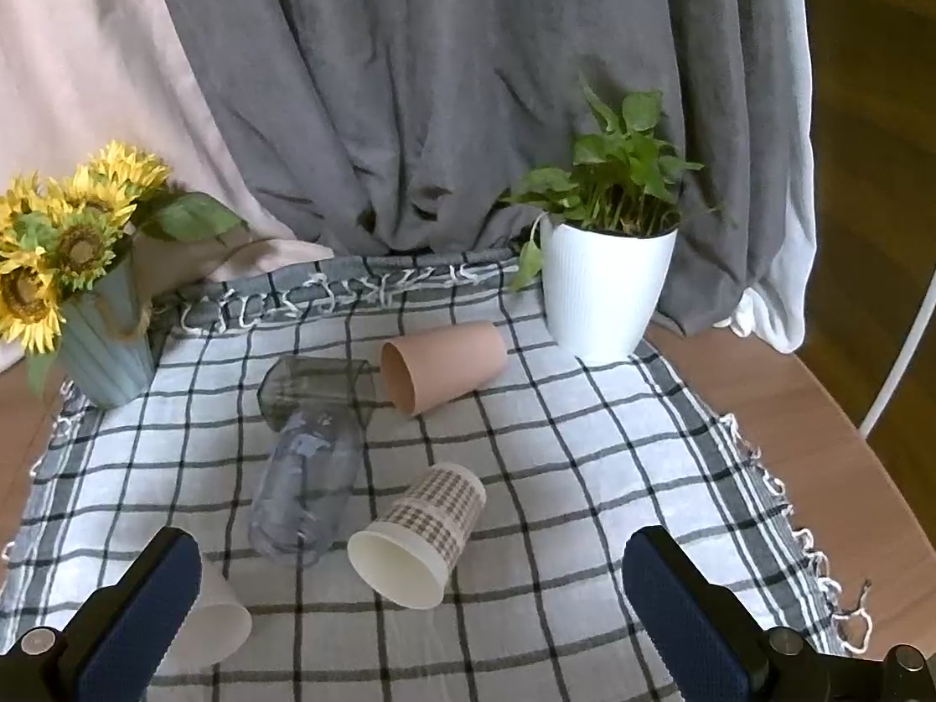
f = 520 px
[request] I need the width of the tan cup seen at (x=442, y=365). (Unit: cm) Tell me briefly.
[reply] Around 6.6 centimeters across.
[request] Give me a length estimate for the tan cup seen at (x=442, y=365). (Unit: cm) Tell me briefly.
[reply] Looks like 12.4 centimeters.
[request] The checked paper cup seen at (x=421, y=543): how long? (Unit: cm) Tell me briefly.
[reply] About 10.8 centimeters, I think.
[request] For a two-finger grasp, how wide is the checked paper cup seen at (x=421, y=543)? (Unit: cm) Tell me briefly.
[reply] Maybe 6.0 centimeters.
[request] Tell me: the checked paper cup seen at (x=421, y=543) or the white potted plant, which is nearer the camera? Tell me briefly.
[reply] The checked paper cup, it seems.
